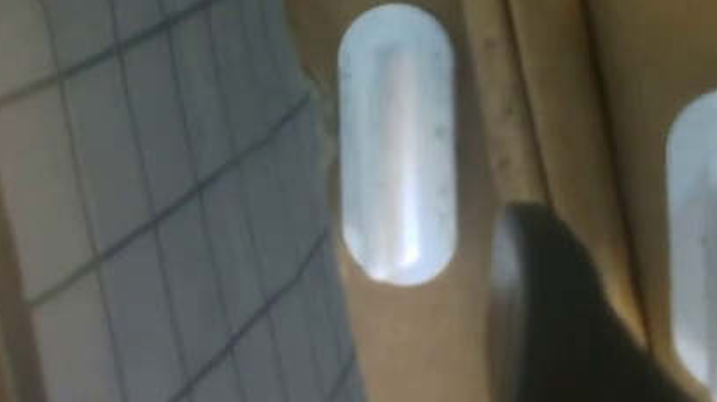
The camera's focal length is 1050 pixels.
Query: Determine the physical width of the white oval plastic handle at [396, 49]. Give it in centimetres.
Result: 1.6 centimetres wide.
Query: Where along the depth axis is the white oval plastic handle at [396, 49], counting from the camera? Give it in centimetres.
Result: It's about 14.8 centimetres away.
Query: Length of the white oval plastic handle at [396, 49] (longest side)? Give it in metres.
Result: Around 0.041 metres long.
